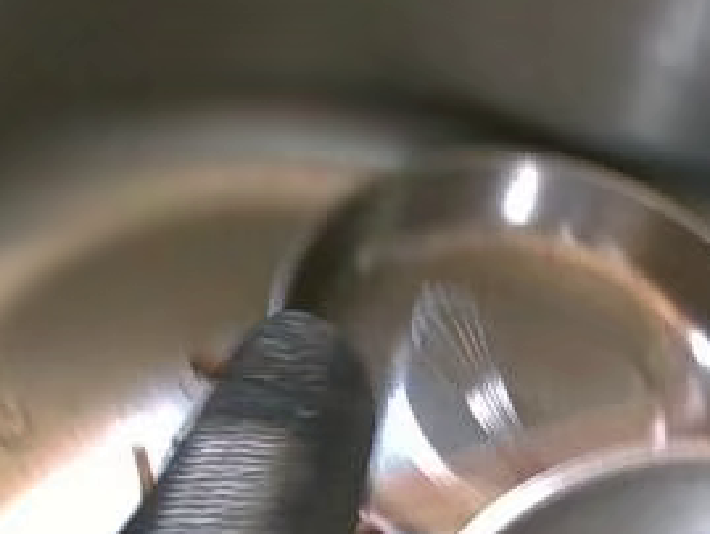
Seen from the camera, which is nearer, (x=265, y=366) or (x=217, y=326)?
(x=265, y=366)

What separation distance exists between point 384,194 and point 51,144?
0.397 ft

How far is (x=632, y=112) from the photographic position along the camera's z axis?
0.398 m

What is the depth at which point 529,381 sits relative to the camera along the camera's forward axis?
357 mm

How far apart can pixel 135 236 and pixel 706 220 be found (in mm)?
219

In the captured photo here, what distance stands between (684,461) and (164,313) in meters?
0.220

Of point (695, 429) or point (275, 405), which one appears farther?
point (695, 429)

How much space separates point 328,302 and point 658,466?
0.159 m

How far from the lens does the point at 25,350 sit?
1.251 feet

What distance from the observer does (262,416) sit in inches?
3.04

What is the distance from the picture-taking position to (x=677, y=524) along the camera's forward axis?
22.9cm

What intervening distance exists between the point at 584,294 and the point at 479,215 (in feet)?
0.158

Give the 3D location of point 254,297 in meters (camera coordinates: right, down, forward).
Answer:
(-0.035, 0.012, 0.401)

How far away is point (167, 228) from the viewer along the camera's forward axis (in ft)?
1.354

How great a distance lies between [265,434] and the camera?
75 mm

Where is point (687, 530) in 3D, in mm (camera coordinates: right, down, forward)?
(74, 59, 229)

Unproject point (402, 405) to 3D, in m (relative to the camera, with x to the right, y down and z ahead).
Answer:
(0.017, 0.046, 0.348)

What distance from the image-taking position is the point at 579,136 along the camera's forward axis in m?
0.412

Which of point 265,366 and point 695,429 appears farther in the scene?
point 695,429

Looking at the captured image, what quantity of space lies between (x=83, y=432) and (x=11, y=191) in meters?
0.091

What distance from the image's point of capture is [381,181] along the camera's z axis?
0.388m
